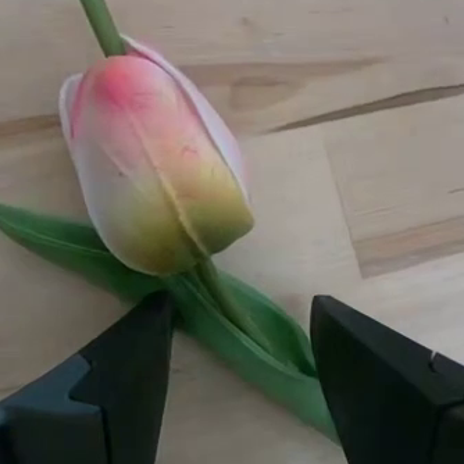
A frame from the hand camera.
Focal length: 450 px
Which way should a wrist camera swing, right or left, to re-center its view from the flower located at (152, 143) to the green leaf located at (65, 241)? left
Which direction, right or left from the camera's perspective, does the green leaf travel if someone pushes it directly away from the flower located at (152, 143)? left
If you slide a card upward over the picture from the bottom, which of the flower located at (152, 143) or the green leaf disappears sooner? the green leaf
